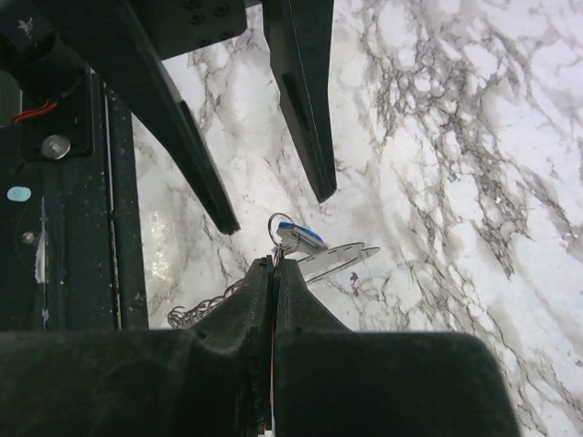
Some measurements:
Q: Range to pixel (445, 201)?
A: 407 millimetres
Q: Along the viewing direction, how far away is pixel (404, 58)?
A: 469 millimetres
Q: So how far away from us is pixel (384, 171) in this picture?
A: 414 millimetres
Q: For this image, determine the depth of pixel (391, 147).
A: 425 millimetres
Q: Please tell me the depth of pixel (422, 154) as seen from the camera.
A: 425 millimetres
